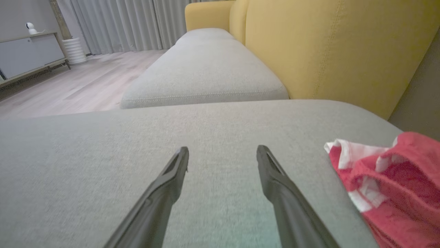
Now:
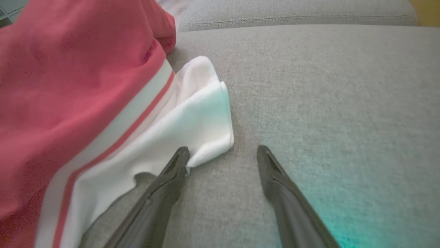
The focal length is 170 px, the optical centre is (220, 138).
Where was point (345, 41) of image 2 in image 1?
[215, 117]
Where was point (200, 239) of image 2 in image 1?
[100, 237]
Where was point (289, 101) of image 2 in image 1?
[168, 157]
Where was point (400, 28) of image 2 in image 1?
[254, 104]
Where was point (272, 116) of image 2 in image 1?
[156, 167]
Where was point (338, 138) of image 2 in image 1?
[186, 175]
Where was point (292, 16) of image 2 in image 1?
[204, 94]
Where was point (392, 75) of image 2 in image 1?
[229, 137]
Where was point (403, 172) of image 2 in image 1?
[212, 187]
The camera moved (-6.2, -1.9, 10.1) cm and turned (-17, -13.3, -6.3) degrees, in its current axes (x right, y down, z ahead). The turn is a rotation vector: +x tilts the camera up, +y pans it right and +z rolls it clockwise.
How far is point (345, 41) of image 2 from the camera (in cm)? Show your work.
In image 1: (215, 117)
Lens distortion: small
With the camera's turn undone = (215, 117) rotated by (17, 13.3, 6.3) degrees = (262, 63)
Shift in x = 262 - 345 = -83 px
Pixels from centre = 262 - 220 = 42 px
Depth = (focal length × move right - pixels from centre × move ahead) / shift = (170 × (-6.2) - 42 × 10.1) / (-83) = (-1054 - 424.2) / (-83) = -1478.2 / (-83) = 17.8 cm
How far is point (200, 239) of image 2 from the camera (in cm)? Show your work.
In image 1: (100, 237)
Lens distortion: small
With the camera's turn undone = (100, 237) rotated by (17, 13.3, 6.3) degrees = (154, 162)
Shift in y = 162 - 239 = -77 px
Pixels from centre = 162 - 138 = 24 px
Depth = (focal length × move down - pixels from centre × move ahead) / shift = (170 × (-1.9) - 24 × 10.1) / (-77) = (-323 - 242.4) / (-77) = -565.4 / (-77) = 7.3 cm
